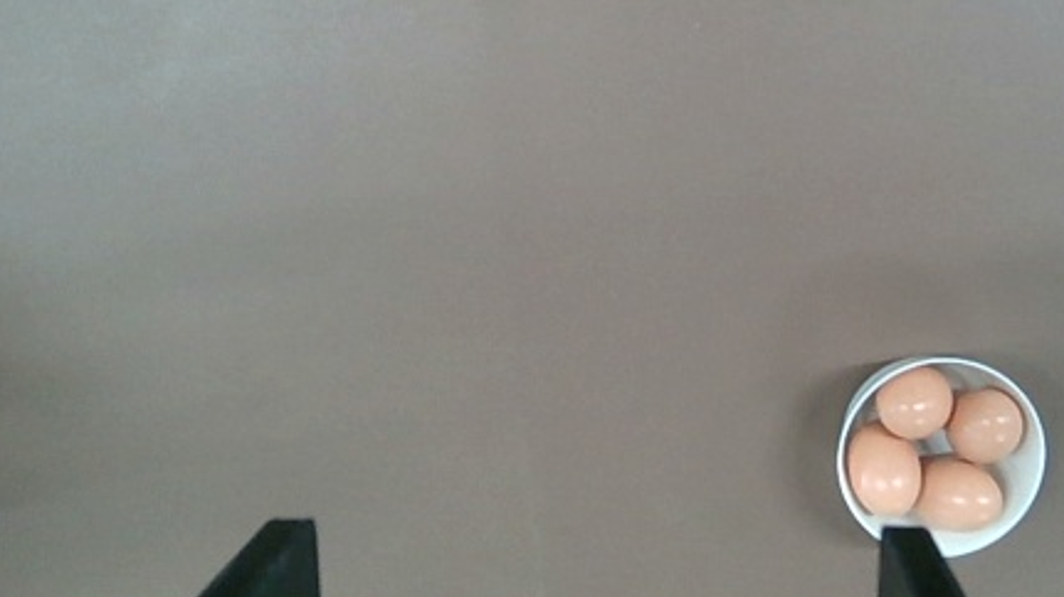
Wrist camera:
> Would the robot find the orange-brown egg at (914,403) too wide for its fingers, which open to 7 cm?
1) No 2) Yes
1)
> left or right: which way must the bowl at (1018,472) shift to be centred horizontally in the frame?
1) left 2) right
1)
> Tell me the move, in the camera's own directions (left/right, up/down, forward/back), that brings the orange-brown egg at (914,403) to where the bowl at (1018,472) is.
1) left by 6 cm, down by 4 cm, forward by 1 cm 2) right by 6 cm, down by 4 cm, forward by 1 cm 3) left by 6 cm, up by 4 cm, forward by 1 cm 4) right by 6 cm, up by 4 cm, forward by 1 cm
2)
